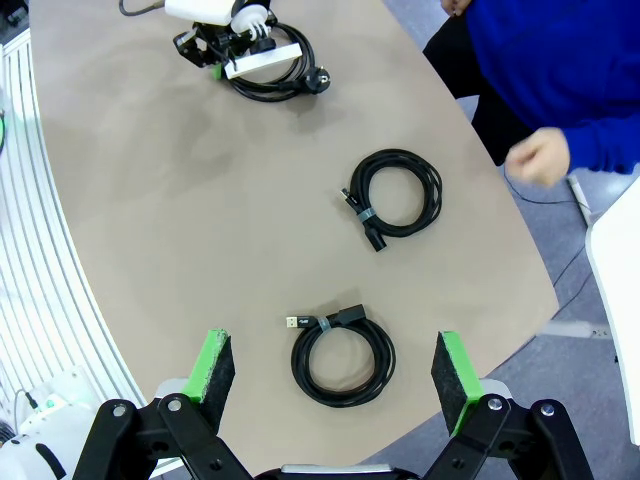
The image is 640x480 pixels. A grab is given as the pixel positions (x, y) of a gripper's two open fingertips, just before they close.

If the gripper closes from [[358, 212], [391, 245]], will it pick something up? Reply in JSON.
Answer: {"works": false, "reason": "finger_hits_object"}

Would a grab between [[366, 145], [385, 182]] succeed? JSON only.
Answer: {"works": true}

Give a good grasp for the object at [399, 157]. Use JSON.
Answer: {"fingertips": [[397, 210], [422, 248]]}

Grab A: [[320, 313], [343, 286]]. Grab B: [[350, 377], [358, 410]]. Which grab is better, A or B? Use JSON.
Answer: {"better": "B", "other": "finger_hits_object"}

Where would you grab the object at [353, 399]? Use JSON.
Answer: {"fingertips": [[355, 342], [377, 315]]}

